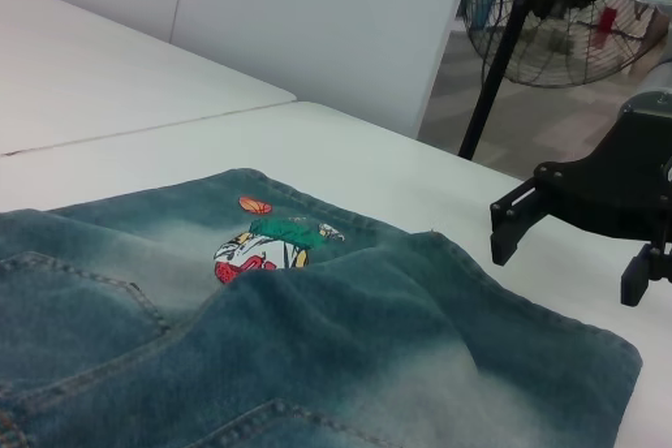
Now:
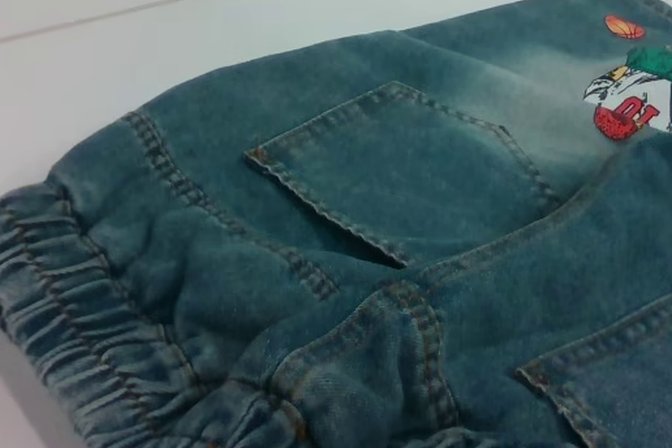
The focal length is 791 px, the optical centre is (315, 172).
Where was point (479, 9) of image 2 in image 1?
[128, 194]
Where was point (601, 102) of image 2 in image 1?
[228, 261]
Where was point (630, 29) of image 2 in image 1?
[260, 206]
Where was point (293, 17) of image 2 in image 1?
out of view
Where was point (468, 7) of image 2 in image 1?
[117, 192]
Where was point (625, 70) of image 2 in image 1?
[248, 235]
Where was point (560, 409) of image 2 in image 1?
out of view
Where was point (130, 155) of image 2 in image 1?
out of view
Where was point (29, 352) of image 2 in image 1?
out of view
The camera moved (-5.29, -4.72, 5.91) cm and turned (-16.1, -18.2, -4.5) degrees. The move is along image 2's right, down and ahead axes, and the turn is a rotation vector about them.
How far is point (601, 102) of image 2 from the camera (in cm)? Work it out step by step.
Match in image 1: (228, 261)
Lens distortion: small
Corrected for the turn = (228, 261) rotated by (16.1, 18.2, 4.5) degrees = (486, 38)
Parallax in x = 486 - 601 = -115 px
Pixels from centre = 486 - 315 = 171 px
Depth = (focal length * move right - pixels from centre * move ahead) / parallax = (791 * (-5.29) - 171 * 5.91) / (-115) = (-4184.39 - 1010.61) / (-115) = -5195 / (-115) = 45.2 cm
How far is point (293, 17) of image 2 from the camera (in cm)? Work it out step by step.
Match in image 1: out of view, so can't triangulate
Estimated depth ~ 48.4 cm
